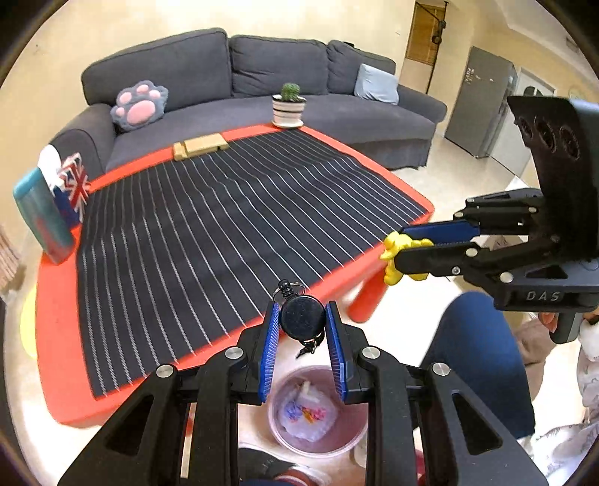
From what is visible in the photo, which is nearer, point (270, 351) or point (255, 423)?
point (270, 351)

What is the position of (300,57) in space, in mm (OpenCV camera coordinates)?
(-7, -1171, 999)

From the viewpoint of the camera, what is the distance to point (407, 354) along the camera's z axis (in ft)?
2.18

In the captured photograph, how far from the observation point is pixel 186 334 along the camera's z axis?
200 millimetres

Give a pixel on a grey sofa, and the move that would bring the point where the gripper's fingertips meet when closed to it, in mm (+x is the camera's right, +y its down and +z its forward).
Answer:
(261, 67), offset (-219, -1056, 812)

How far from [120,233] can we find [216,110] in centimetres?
83.4

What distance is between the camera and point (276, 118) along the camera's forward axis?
22.20 inches

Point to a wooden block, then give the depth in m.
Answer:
[200, 146], 0.446 m

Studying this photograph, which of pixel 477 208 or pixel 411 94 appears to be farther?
pixel 411 94

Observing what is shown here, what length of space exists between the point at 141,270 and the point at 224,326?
13.8 centimetres

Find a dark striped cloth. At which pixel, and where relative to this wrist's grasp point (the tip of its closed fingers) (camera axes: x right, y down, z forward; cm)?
(224,217), offset (-11.2, -8.8, 18.6)

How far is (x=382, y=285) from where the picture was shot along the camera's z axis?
1.939 feet

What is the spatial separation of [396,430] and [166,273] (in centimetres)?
27.7

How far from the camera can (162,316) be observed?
207mm

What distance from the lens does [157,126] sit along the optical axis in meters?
0.70

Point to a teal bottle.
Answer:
[40,217]

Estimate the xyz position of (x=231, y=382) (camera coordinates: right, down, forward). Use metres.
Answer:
(-0.024, 0.044, 0.067)

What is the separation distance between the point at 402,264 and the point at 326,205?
9.52 inches

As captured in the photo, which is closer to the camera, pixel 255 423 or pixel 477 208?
pixel 477 208

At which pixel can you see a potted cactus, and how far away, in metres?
(288,106), 0.525 metres

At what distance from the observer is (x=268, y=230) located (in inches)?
12.09

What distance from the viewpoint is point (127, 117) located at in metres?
0.64

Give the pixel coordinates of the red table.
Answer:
[56,299]
